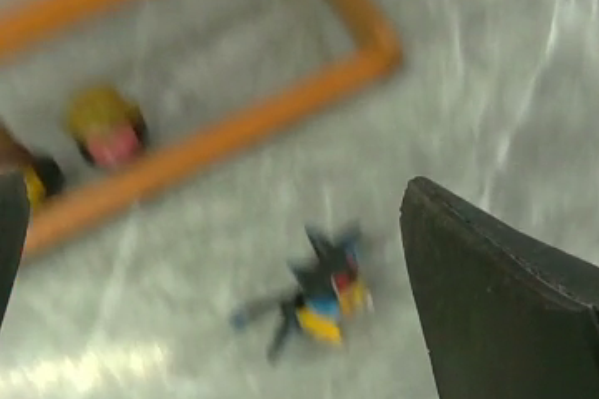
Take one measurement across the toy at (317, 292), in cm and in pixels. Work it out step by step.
Physical size ≈ 8.6 cm
Edge pixels: (268, 349), (362, 241)
Size in pixels = sqrt((362 - 268)^2 + (349 - 241)^2) = 143 px
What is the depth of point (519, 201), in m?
0.402
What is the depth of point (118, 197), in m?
0.408
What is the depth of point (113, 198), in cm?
40.8
